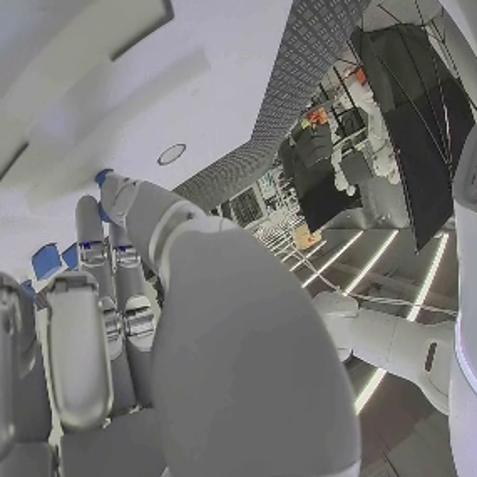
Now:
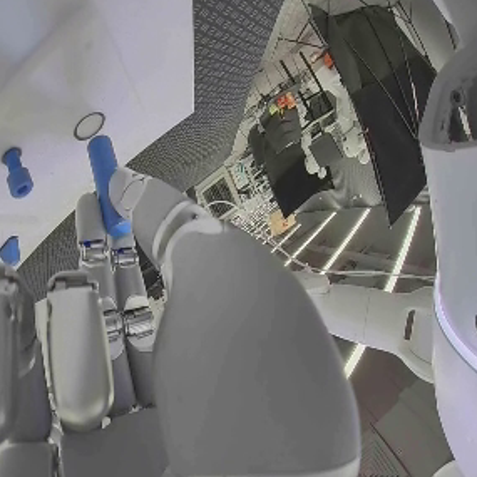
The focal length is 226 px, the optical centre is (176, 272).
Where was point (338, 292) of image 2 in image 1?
[366, 317]
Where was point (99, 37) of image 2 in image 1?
[200, 84]
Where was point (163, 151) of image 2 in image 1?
[214, 170]
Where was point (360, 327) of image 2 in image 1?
[384, 352]
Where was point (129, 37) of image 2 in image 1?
[222, 85]
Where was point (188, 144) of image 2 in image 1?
[236, 166]
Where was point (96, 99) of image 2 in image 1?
[183, 133]
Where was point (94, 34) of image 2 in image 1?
[198, 81]
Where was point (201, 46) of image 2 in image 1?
[270, 89]
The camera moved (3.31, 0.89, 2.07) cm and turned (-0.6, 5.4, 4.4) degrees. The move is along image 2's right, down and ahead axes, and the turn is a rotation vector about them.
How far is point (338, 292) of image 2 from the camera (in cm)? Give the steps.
In image 1: (366, 317)
Lens distortion: too large to triangulate
Estimated depth ≈ 40.1 cm
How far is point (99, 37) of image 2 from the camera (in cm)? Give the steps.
In image 1: (200, 84)
Lens distortion: too large to triangulate
Estimated depth ≈ 8.1 cm
